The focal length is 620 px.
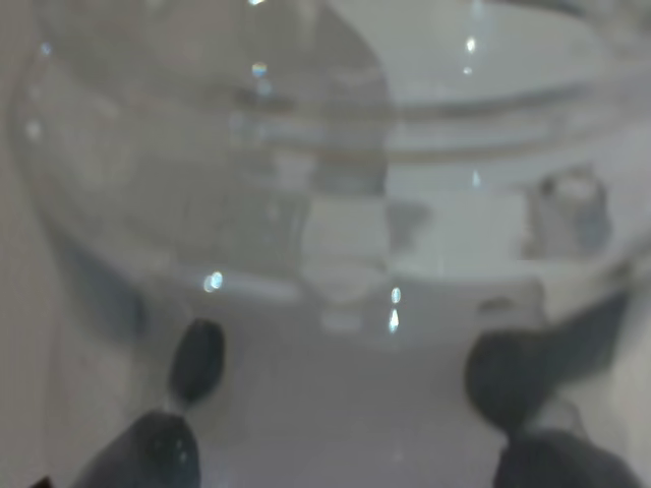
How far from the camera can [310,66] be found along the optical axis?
0.860 ft
